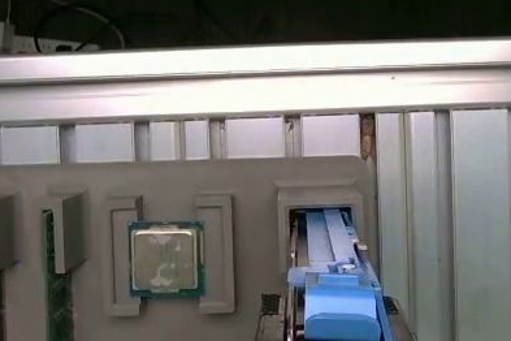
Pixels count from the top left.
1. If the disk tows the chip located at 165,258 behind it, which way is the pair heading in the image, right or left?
Right.
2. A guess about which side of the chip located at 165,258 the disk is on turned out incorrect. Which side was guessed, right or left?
Left.
